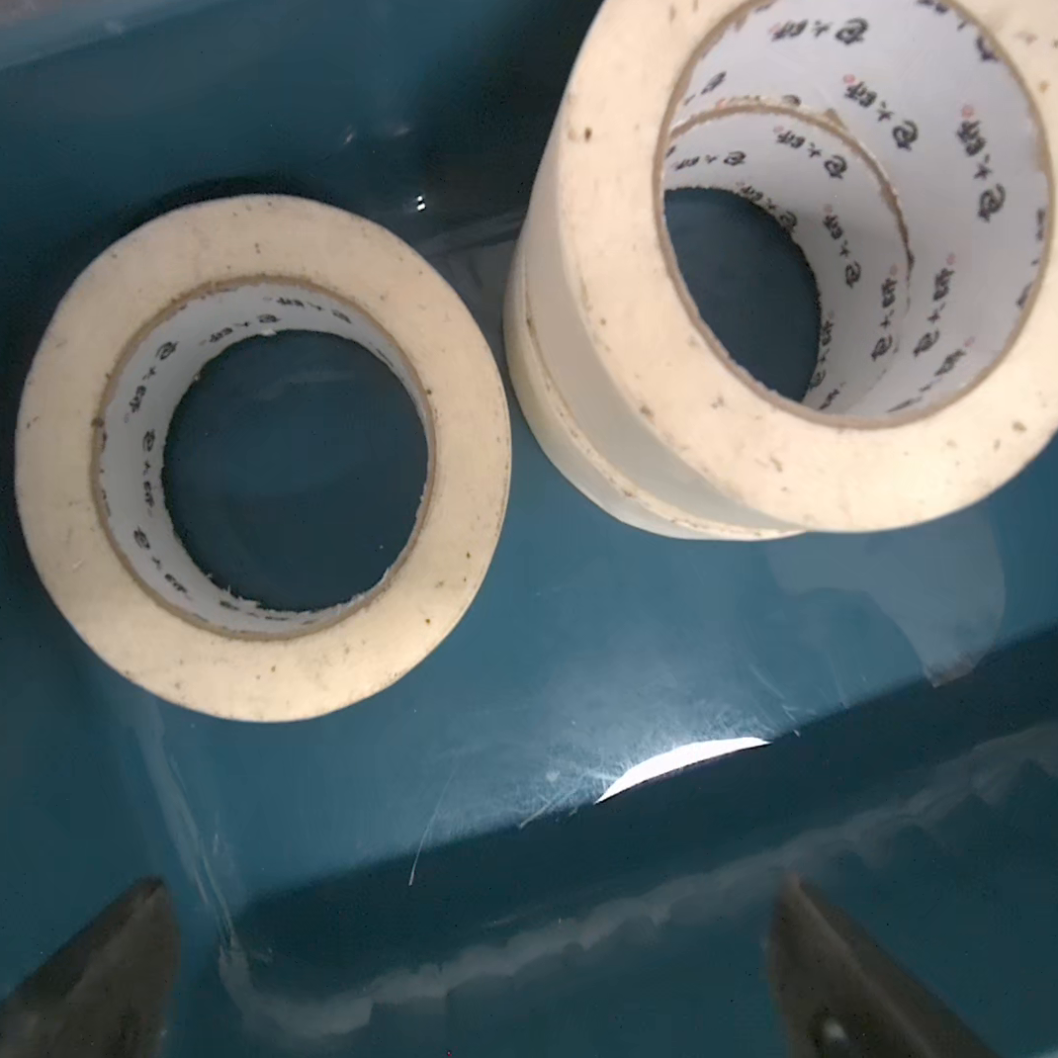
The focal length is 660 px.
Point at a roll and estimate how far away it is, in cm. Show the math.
Position in the image: (235, 269)
Opposite edges: (180, 704), (344, 213)
Size in the image = sqrt((344 - 180)^2 + (704 - 213)^2) = 518 px
True size ≈ 11.6 cm
Depth = focal length * true size / size in the image = 660 * 11.6 / 518 = 14.8 cm
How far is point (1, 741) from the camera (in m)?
0.147
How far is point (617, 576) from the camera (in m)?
0.199
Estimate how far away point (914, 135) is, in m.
0.150
